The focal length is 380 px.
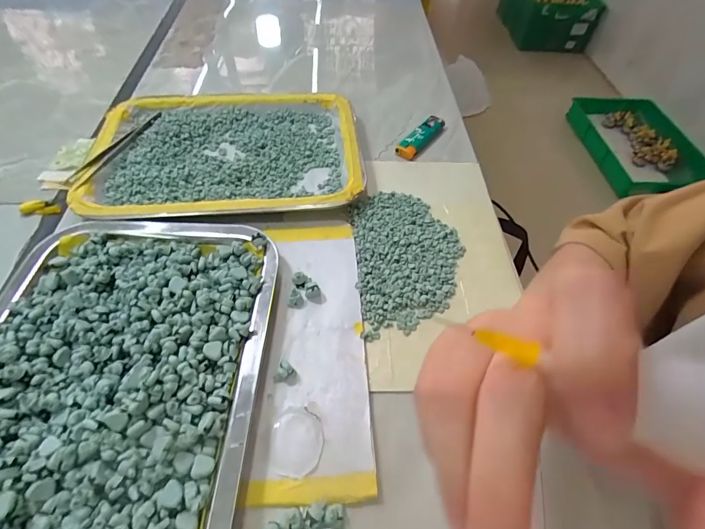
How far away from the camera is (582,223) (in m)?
0.33

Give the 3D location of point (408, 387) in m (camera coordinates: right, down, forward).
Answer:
(0.039, 0.085, 0.263)

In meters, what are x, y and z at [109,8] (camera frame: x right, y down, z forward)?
(-0.380, -0.402, 0.596)

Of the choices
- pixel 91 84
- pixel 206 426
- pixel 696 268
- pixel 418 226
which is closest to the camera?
pixel 206 426

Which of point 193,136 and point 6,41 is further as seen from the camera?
point 6,41

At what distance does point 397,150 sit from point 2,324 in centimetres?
36.6

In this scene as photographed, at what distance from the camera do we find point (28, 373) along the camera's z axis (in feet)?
0.79

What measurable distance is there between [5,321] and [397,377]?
0.894 feet

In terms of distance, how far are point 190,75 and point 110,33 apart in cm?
17.4

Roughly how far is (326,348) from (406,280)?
0.281 feet

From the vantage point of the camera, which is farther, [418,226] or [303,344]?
[418,226]

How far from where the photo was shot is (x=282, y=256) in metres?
0.32

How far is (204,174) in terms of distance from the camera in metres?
0.37

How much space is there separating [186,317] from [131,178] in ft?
0.58

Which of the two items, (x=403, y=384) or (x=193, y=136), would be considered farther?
(x=193, y=136)

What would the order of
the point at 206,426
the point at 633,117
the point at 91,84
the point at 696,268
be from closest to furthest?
the point at 206,426, the point at 696,268, the point at 91,84, the point at 633,117

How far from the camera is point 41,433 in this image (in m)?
0.22

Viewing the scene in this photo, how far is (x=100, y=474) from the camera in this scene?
20.1 cm

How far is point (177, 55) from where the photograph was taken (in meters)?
0.54

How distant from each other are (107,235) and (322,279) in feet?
0.59

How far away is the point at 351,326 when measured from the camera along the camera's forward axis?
284 millimetres

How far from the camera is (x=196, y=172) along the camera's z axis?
36.8 centimetres

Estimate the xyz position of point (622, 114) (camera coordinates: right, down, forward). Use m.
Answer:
(1.506, -0.838, 2.121)
